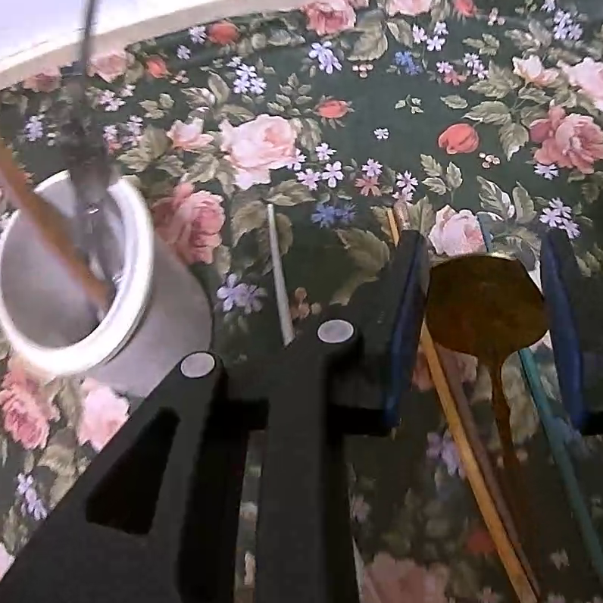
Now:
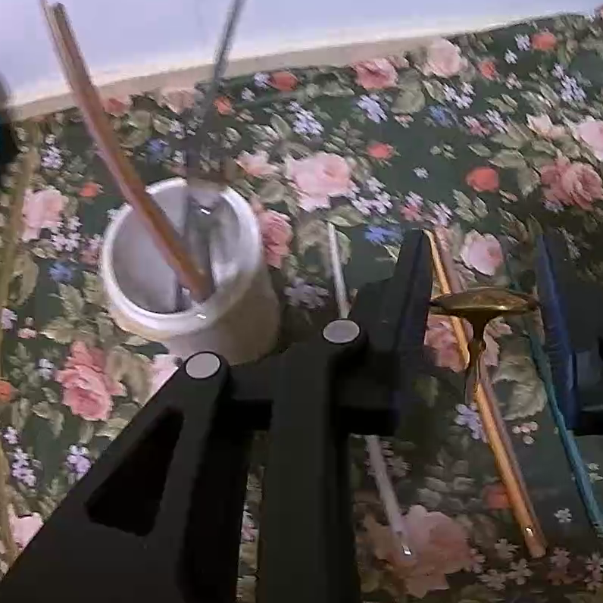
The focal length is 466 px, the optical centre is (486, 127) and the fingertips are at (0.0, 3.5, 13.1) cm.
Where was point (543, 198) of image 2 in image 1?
[533, 160]
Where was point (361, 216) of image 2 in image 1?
[307, 192]
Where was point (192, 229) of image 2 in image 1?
[85, 232]
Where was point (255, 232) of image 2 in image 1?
[146, 230]
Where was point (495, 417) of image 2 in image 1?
[474, 446]
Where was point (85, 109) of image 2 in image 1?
out of view
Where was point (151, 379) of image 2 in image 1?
[83, 400]
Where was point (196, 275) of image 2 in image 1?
[97, 285]
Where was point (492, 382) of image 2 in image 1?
[470, 403]
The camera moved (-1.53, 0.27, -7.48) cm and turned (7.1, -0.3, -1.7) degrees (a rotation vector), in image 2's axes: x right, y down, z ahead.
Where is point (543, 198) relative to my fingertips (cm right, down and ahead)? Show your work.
Same point in image 1: (533, 160)
Lens distortion: small
Corrected for the turn = (533, 160) rotated by (-7.1, 0.3, 1.7) degrees = (534, 220)
Shift in y = 220 - 198 = 22 px
Pixels from centre = 220 - 127 = 93 px
Depth = (focal length * move down - pixels from centre * move ahead) / shift = (466 * 0.27 - 93 * (-7.48)) / 22 = (125.82 - (-695.64)) / 22 = 821.46 / 22 = 37.3 cm
Right of the camera = (x - centre x) * depth / focal length = (543 - 486) * 37.3 / 466 = 4.6 cm
Down from the camera = (y - centre y) * depth / focal length = (198 - 127) * 37.3 / 466 = 5.7 cm
From the fingertips = (right, down, depth) - fingertips = (4.6, 5.7, 37.3) - (0.0, 3.5, 13.1) = (4.6, 2.2, 24.2) cm
Between the fingers? no
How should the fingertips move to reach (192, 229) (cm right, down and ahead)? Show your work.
Same point in image 1: (85, 232)
Lens distortion: too large to triangulate
Depth: about 21.5 cm
Right of the camera: about -16.2 cm
Down from the camera: about 5.6 cm
From the fingertips = (right, down, depth) - fingertips = (-16.2, 5.6, 21.5) - (0.0, 3.5, 13.1) = (-16.2, 2.1, 8.4) cm
Between the fingers? no
